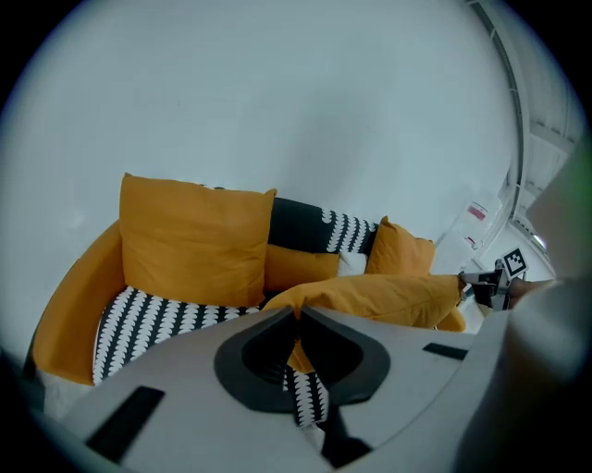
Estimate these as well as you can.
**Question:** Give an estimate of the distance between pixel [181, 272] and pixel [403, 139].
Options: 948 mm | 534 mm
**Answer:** 948 mm

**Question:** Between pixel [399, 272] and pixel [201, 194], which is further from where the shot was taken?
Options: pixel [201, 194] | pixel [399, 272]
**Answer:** pixel [399, 272]

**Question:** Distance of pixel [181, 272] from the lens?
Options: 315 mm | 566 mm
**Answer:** 315 mm

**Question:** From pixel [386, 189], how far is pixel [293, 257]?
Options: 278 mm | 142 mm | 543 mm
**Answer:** 543 mm

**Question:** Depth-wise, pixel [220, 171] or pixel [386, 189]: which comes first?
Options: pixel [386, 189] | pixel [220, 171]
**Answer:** pixel [220, 171]

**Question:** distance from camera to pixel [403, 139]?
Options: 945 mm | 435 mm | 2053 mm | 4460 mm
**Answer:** 435 mm

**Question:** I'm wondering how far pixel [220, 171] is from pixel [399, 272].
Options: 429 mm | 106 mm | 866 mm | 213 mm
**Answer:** 866 mm

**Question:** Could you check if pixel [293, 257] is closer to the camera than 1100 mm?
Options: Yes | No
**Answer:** Yes

